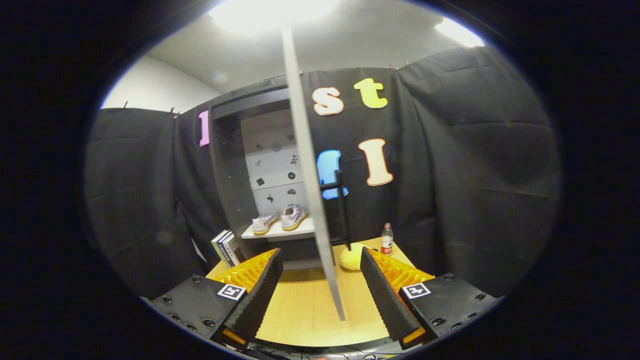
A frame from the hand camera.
Operator: The spot at (x=229, y=139) — depth? Tell me briefly.
Robot: Approximately 24.4 inches.
Operator: Locate the light wooden tabletop with one point. Answer "unknown" if you can't see it.
Robot: (x=310, y=305)
Operator: Depth estimate for the pale shelf seen at (x=280, y=233), please. Answer in a sentence. Answer "unknown" if you can't see it.
Robot: It's roughly 23.0 inches from the lens.
Operator: Any dark open-fronted shoe cabinet in view?
Robot: Yes
